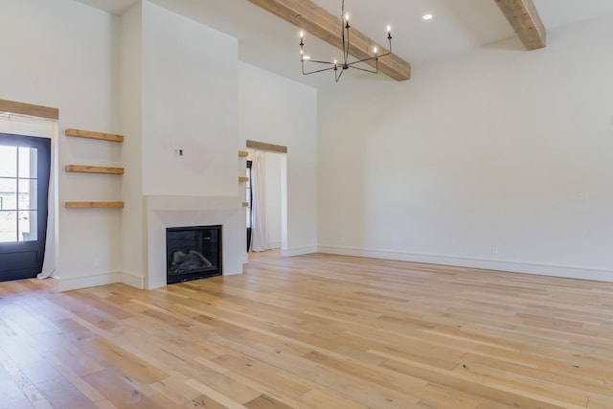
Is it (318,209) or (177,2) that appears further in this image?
(318,209)

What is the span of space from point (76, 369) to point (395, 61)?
237 inches

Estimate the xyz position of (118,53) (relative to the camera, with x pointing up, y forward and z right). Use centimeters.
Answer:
(206, 493, -256)

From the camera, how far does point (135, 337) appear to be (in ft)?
9.40

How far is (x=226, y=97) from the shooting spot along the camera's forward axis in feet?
18.0

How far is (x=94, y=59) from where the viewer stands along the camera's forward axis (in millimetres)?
4746

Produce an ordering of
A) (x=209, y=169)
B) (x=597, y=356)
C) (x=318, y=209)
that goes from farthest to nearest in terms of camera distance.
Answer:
(x=318, y=209) > (x=209, y=169) > (x=597, y=356)

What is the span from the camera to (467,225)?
19.9 feet

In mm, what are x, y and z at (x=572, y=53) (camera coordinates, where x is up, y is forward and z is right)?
(2146, 5137, 3769)

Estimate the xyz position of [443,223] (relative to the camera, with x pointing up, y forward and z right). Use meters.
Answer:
(-0.33, 6.32, 2.40)

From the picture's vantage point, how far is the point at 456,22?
5.08 meters

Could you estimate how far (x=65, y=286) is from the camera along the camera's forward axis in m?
4.45

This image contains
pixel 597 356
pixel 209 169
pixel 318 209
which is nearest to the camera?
pixel 597 356

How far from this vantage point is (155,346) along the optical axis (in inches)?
106

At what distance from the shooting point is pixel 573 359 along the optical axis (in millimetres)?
2449

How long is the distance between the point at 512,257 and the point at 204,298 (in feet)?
15.2

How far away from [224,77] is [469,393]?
16.5 feet

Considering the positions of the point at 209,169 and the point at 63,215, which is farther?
the point at 209,169

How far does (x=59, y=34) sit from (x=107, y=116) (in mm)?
1052

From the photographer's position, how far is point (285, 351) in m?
2.59

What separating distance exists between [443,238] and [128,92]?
5393mm

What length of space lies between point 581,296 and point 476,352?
8.07 ft
